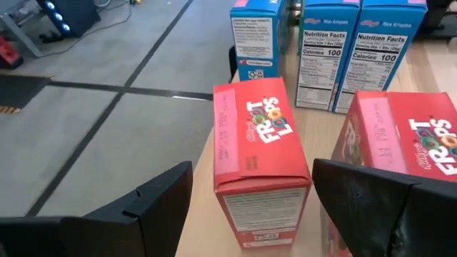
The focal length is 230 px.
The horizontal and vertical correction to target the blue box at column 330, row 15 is 2.8 inches to the right and 3.2 inches up.
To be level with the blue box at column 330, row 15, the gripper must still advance 4.5 inches.
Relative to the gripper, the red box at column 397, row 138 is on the right.
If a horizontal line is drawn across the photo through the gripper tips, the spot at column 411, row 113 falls above it.
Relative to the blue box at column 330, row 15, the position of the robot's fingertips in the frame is lower.
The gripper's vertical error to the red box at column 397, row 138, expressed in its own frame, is 0.7 inches up.
